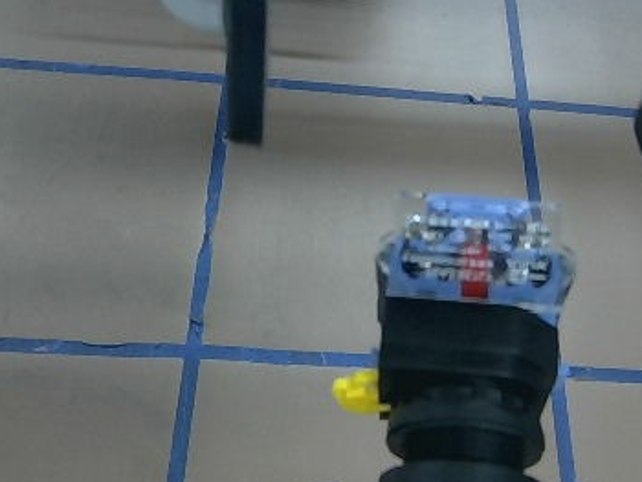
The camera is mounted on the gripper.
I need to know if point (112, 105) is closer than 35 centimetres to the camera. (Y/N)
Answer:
N
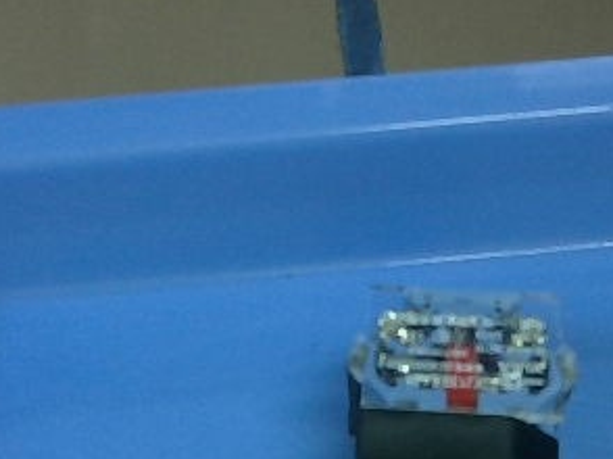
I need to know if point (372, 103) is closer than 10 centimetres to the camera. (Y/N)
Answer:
N
